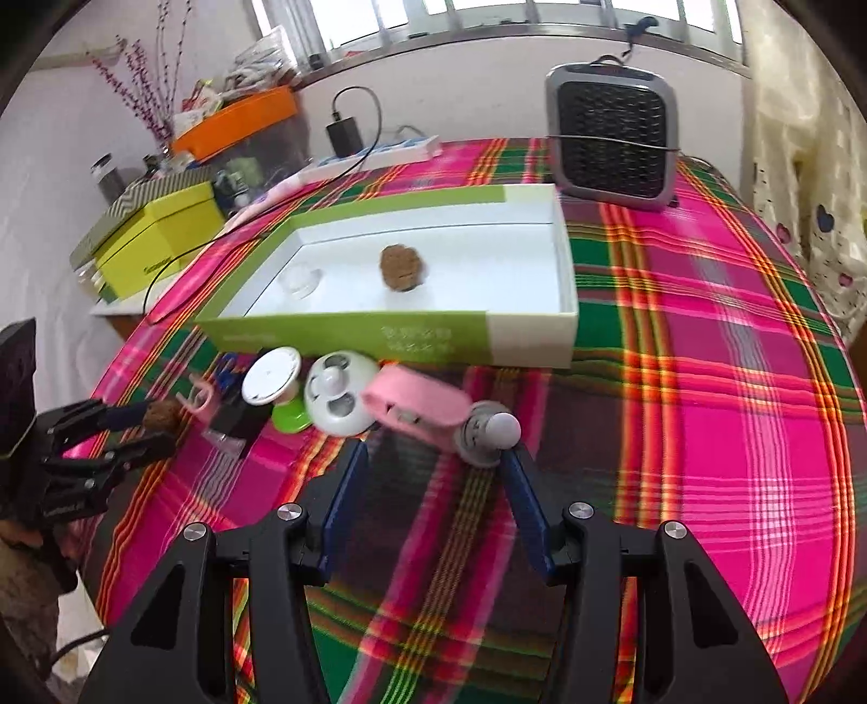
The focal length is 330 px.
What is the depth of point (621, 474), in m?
0.112
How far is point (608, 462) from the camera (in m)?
0.117
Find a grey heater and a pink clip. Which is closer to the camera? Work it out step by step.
Grey heater: at (612, 116), depth ≈ 17.9 cm
Pink clip: at (413, 404), depth ≈ 12.6 cm
Depths: 12.6 < 17.9
Closer: pink clip
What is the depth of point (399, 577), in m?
0.106
